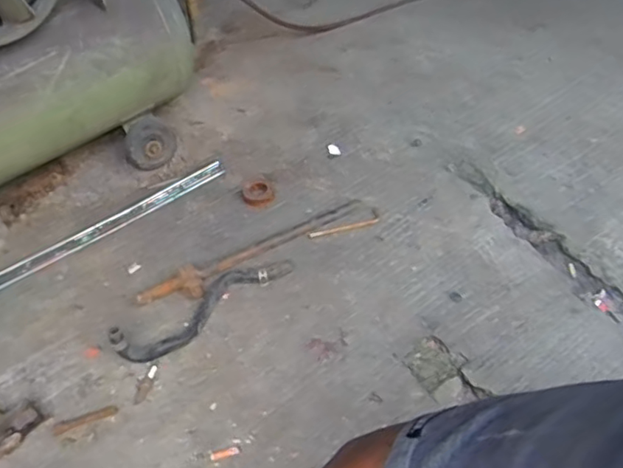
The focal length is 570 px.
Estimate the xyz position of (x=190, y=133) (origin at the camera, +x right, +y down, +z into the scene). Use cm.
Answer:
(-28.6, -23.7, 135.4)

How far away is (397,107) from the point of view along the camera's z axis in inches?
54.85

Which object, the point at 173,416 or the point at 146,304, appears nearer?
the point at 173,416

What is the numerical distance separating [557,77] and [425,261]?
68.4 cm

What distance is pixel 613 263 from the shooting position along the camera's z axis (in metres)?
1.135

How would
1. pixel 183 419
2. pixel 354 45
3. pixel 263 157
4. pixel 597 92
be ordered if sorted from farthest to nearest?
1. pixel 354 45
2. pixel 597 92
3. pixel 263 157
4. pixel 183 419

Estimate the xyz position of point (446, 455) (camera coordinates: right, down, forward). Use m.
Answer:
(0.070, 0.115, 0.295)

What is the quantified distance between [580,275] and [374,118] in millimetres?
572

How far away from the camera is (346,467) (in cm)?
34.5

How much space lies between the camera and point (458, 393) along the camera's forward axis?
0.954 m

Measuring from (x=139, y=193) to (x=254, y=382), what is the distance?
517mm

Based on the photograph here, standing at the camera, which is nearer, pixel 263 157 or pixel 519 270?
pixel 519 270

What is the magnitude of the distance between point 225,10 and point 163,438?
3.954 ft

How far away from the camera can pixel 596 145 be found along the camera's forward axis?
1336 millimetres

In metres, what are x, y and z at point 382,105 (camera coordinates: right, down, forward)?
(0.171, -0.310, 1.401)

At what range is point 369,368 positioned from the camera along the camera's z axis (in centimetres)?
97.1

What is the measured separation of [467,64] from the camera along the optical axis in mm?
1541

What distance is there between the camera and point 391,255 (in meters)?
1.117

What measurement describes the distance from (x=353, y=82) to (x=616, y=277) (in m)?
0.775

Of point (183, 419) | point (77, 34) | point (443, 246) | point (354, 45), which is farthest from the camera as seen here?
point (354, 45)

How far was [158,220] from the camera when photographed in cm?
117.5

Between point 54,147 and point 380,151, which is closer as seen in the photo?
point 54,147

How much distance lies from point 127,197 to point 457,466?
3.541 ft
